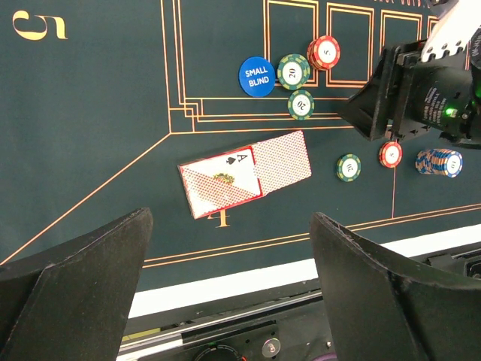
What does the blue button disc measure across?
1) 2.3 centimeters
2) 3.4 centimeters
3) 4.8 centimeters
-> 3) 4.8 centimeters
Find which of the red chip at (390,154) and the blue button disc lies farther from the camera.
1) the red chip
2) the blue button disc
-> 1) the red chip
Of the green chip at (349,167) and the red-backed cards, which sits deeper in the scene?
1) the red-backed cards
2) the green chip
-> 2) the green chip
